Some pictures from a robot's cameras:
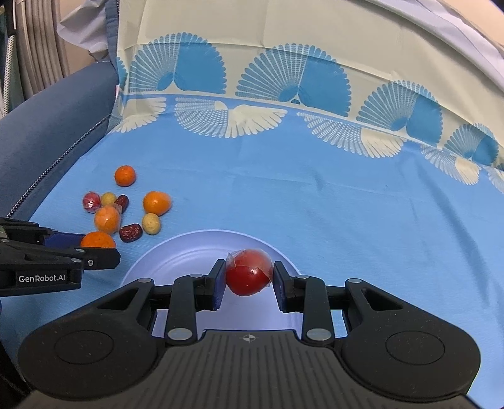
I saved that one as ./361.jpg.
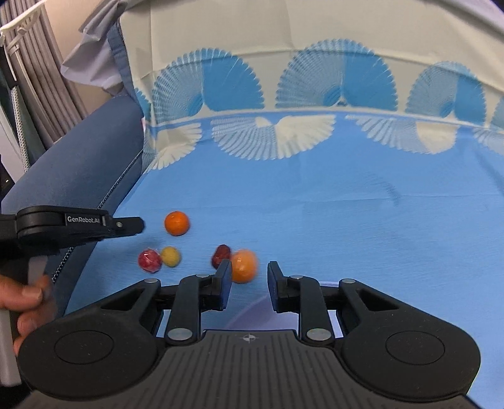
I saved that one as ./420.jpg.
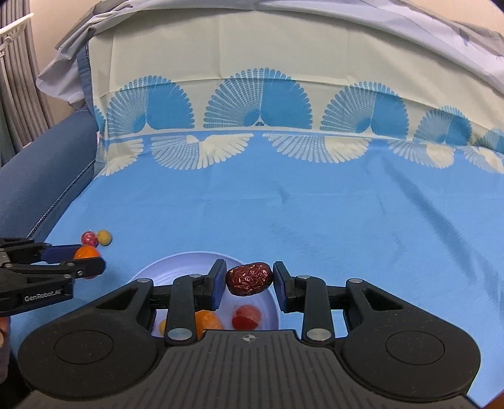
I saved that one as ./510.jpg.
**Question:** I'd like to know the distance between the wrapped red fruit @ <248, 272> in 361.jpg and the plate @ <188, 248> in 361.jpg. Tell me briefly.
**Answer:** Approximately 6 inches.

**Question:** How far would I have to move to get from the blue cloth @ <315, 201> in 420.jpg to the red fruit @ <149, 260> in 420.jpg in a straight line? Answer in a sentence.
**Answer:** I get 9 inches.

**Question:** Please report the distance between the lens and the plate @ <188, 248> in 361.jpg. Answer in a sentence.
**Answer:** It's 10 inches away.

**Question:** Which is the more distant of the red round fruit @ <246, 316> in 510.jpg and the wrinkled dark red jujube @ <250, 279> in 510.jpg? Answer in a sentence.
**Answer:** I think the red round fruit.

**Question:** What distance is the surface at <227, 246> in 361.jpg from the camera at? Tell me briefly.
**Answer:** About 11 inches from the camera.

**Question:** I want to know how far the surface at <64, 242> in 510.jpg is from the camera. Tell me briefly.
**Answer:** Estimated at 14 inches.

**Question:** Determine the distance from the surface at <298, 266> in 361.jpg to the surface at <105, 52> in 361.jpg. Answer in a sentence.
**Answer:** It comes to 31 inches.

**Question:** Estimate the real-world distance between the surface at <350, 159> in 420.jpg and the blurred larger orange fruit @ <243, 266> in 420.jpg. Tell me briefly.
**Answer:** ~10 inches

